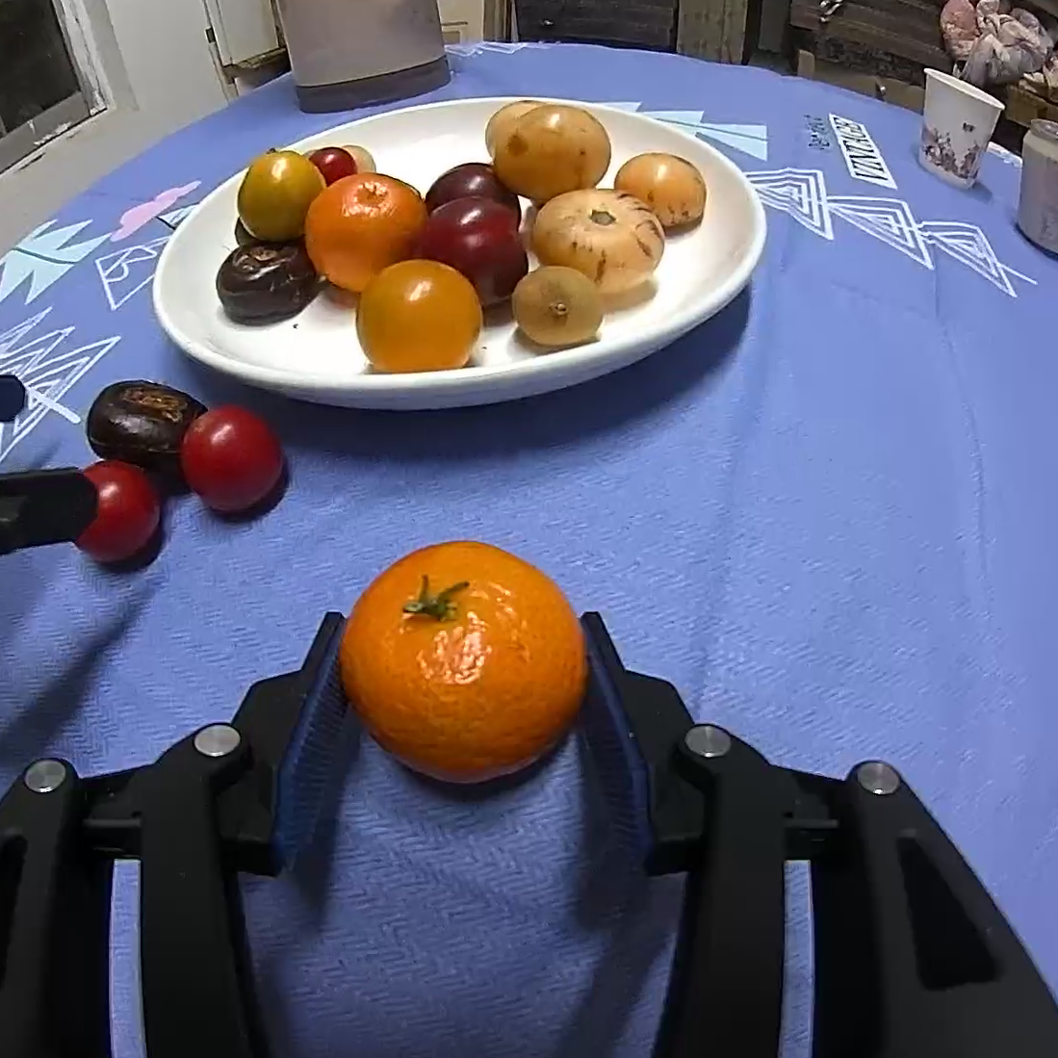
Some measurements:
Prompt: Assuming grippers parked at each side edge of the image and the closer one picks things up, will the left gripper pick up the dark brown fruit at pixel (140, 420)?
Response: Yes.

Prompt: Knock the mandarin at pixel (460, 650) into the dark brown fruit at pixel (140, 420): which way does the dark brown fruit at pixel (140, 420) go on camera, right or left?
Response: Left.

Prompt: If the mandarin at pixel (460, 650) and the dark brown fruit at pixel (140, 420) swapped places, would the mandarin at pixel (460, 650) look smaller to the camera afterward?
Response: Yes.

